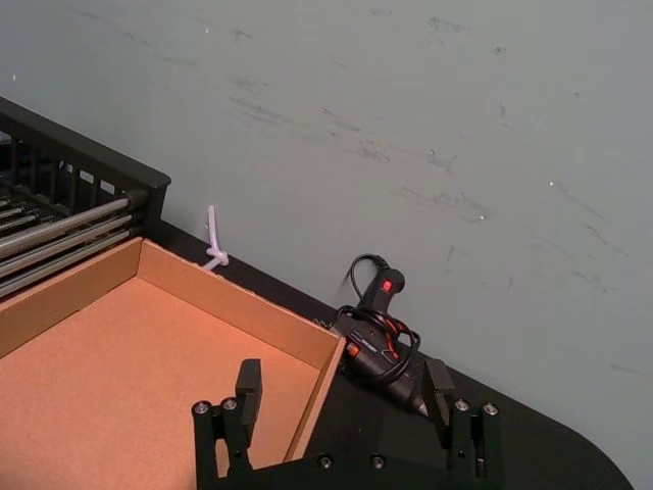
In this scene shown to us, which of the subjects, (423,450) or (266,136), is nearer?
(423,450)

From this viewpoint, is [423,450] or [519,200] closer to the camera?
[423,450]

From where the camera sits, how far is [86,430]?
0.758 ft

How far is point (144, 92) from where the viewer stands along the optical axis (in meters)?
0.425

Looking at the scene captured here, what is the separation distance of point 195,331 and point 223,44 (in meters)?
0.268

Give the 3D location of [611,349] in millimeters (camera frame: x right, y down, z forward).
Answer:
(265, 92, 373)

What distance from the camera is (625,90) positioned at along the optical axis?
0.301 meters

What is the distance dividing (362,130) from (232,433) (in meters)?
0.293

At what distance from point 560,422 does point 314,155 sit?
0.372 m

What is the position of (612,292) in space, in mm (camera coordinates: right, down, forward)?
(253, 37, 355)

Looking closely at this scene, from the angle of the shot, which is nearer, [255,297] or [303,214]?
[255,297]

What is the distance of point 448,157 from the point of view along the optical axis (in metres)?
0.355

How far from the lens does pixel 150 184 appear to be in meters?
0.334

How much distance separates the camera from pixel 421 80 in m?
0.340

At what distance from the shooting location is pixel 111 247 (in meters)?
0.325

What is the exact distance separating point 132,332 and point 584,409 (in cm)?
43.0

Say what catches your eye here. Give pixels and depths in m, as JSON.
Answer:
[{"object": "brown box", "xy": [101, 357], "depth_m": 0.276}]

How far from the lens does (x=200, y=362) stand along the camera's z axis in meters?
0.303
